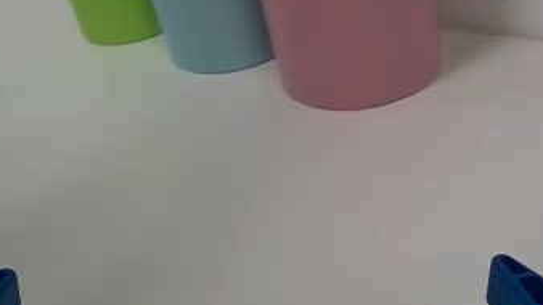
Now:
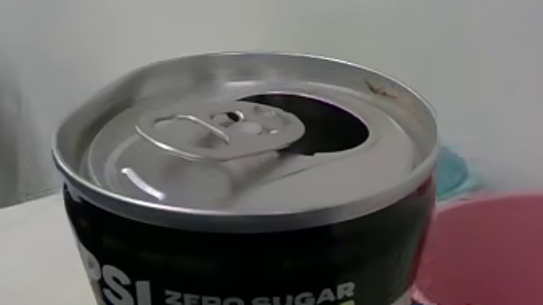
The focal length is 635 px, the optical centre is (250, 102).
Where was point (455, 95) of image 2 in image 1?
out of view
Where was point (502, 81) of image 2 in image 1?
out of view
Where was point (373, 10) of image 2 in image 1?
out of view
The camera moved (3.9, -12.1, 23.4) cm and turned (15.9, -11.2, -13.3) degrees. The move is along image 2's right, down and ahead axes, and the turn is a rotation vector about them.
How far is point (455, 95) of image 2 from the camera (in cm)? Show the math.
Same point in image 1: out of view, so can't triangulate
Estimated depth ≈ 45.1 cm
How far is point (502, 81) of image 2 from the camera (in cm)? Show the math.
Same point in image 1: out of view, so can't triangulate
Estimated depth ≈ 41.6 cm
